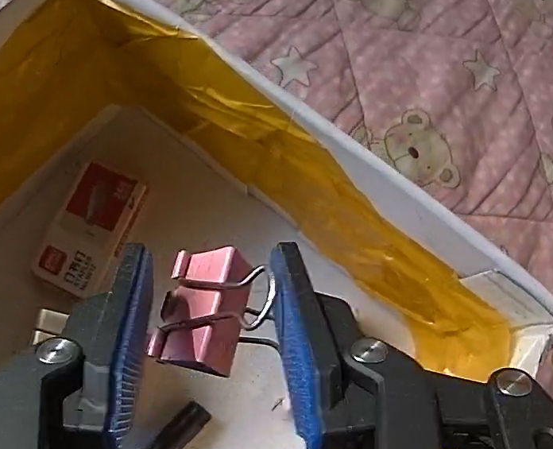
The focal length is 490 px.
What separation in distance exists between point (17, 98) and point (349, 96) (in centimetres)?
18.6

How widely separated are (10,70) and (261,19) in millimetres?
172

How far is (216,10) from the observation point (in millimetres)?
294

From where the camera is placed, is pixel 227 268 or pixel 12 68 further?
pixel 12 68

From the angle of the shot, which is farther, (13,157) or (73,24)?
(13,157)

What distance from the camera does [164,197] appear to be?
0.846 feet

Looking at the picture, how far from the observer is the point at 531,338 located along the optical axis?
0.477 ft

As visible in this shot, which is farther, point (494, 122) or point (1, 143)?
point (494, 122)

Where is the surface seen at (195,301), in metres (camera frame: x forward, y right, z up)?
(0.117, -0.019, -0.019)

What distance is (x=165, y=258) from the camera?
0.823 ft

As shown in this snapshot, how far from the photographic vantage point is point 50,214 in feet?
0.811

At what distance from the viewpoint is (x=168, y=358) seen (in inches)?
4.52

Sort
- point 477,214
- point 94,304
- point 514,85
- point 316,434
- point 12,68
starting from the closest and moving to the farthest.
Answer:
point 316,434 < point 94,304 < point 12,68 < point 477,214 < point 514,85

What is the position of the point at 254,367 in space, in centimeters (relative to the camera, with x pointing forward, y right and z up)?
(24.1, -0.9, -7.3)

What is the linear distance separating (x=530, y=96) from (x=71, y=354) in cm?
31.7

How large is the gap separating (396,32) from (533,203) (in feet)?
0.463

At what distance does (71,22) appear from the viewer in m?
0.181

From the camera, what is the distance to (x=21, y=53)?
0.562ft

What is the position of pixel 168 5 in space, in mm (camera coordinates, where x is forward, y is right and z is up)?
(295, -70, 144)

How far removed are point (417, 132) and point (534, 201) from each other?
0.088 m

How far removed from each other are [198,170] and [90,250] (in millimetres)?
72

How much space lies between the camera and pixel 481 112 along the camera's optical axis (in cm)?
28.7

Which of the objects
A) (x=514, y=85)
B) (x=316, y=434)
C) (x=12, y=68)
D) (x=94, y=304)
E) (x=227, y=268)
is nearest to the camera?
(x=316, y=434)
